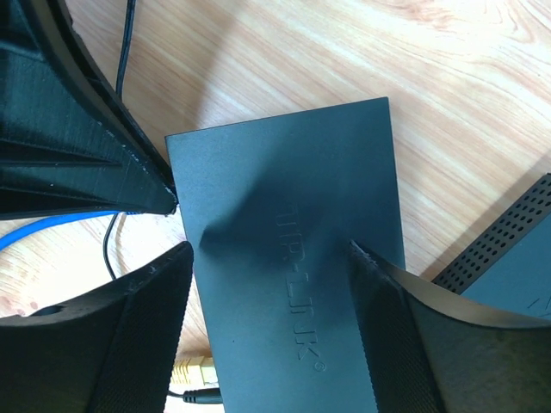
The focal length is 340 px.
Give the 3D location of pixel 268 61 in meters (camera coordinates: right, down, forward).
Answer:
(-0.002, -0.070, 0.163)

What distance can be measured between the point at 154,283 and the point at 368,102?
10.7 cm

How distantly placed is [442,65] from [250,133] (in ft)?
0.316

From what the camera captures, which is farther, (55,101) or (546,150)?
(546,150)

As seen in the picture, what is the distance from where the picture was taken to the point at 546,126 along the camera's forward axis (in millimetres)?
155

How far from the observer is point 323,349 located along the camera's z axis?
16.3 centimetres

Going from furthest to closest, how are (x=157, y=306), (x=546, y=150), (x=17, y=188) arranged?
1. (x=546, y=150)
2. (x=17, y=188)
3. (x=157, y=306)

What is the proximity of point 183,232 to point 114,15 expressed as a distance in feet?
0.383

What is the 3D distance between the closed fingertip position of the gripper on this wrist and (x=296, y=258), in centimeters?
1.6

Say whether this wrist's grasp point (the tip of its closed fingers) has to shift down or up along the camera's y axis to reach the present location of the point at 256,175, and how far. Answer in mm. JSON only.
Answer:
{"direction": "up", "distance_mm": 34}

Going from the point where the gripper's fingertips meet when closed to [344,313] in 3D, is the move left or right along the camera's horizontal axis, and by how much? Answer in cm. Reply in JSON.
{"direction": "right", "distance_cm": 3.6}

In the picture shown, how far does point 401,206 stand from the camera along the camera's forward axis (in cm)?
16.9

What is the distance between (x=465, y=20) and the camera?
0.150 metres

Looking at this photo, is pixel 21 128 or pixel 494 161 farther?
pixel 494 161

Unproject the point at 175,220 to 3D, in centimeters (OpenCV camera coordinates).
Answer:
(-5.3, 0.9, 18.4)

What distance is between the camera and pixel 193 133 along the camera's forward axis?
148 millimetres

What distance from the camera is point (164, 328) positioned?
111 millimetres

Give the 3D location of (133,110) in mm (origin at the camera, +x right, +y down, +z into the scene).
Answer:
(-73, -50, 175)

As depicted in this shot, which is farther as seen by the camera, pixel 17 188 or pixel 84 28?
pixel 84 28

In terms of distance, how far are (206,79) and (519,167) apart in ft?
0.524

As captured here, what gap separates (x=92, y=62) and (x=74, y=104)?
0.029 m

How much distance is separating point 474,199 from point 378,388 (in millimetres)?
108

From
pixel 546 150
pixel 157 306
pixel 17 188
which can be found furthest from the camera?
pixel 546 150

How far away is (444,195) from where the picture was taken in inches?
6.54

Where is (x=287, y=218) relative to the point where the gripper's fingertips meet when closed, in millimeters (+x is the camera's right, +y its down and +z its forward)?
(8, -14, 4)

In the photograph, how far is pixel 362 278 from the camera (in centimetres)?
12.5

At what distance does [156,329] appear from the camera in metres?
0.103
